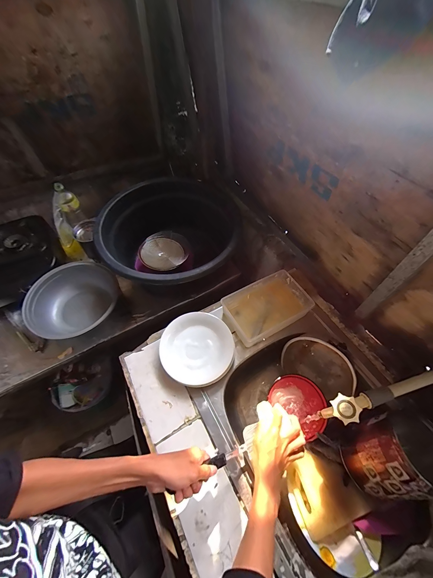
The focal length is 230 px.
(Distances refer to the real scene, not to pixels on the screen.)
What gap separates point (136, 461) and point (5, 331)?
0.740 m

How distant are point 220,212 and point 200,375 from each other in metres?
0.710

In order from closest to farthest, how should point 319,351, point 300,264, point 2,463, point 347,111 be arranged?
point 2,463, point 347,111, point 319,351, point 300,264

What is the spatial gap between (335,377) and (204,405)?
391 mm

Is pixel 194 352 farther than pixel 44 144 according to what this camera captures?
No

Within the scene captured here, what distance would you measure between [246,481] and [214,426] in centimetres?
12.0

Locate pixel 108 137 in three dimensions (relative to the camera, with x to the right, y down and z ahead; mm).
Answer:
(-516, -720, 1095)

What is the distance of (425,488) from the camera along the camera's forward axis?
40.9 cm

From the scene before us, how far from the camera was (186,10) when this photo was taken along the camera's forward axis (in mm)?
810

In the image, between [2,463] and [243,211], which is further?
[243,211]

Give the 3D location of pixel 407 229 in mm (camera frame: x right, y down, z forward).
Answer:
(385, -120, 465)

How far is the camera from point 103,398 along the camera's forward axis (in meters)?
1.050

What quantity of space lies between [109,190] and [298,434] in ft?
4.085

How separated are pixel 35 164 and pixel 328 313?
1.213 metres

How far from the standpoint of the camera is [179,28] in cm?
92.5

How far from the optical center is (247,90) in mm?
730

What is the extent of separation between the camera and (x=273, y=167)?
2.498 feet

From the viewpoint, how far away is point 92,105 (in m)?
0.954

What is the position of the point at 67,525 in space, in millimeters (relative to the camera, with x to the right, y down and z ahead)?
(-200, 318, 310)

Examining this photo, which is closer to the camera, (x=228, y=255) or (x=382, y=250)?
(x=382, y=250)

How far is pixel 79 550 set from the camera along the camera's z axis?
0.294 m

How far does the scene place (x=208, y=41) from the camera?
72.9cm

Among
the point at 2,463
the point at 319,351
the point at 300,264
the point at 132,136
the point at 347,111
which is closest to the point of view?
the point at 2,463
